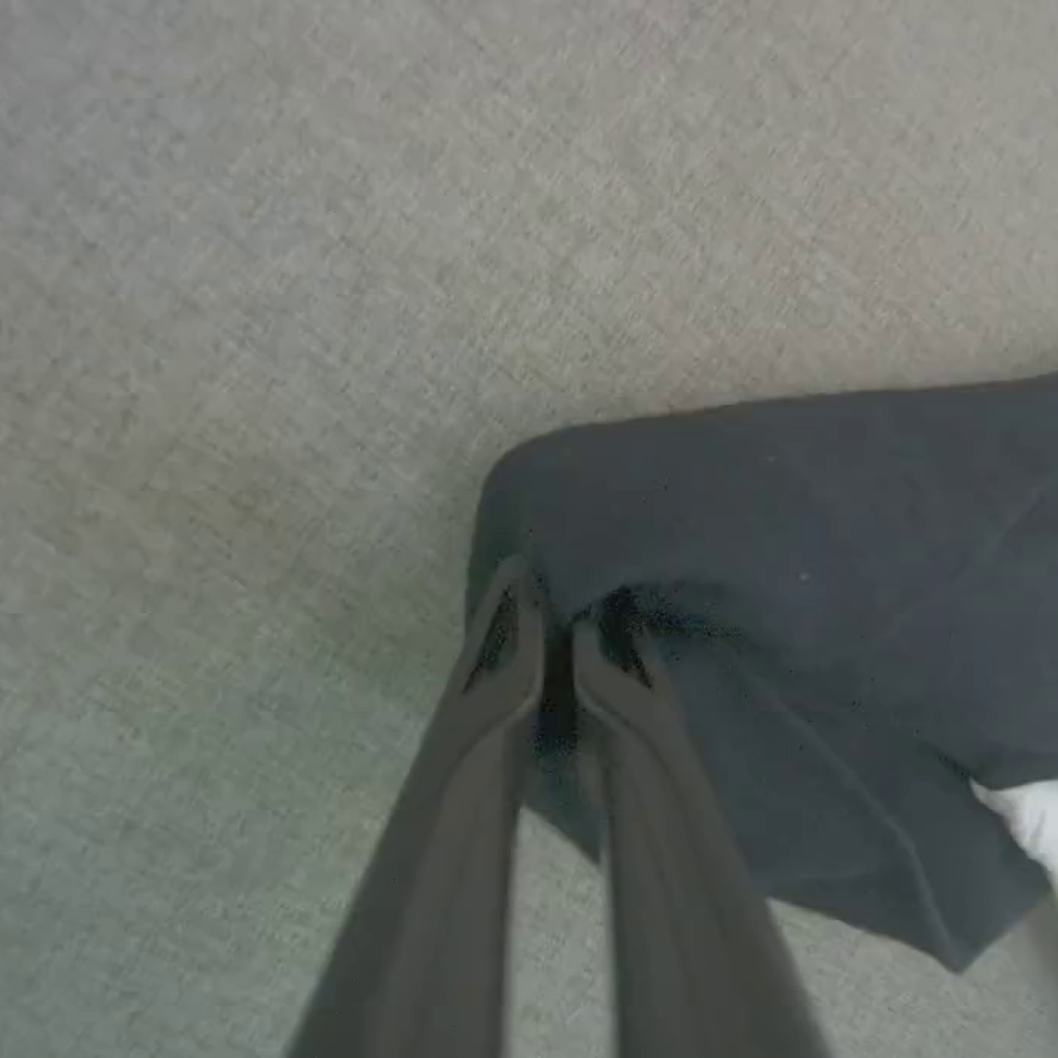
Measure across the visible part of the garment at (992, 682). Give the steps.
Actual size ≈ 14.6 cm
Edge pixels: (986, 943), (1001, 382)
Size in the image = sqrt((1001 - 986)^2 + (943 - 382)^2) = 561 px
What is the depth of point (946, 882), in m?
0.178
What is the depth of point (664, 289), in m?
0.174
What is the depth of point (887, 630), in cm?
16.8
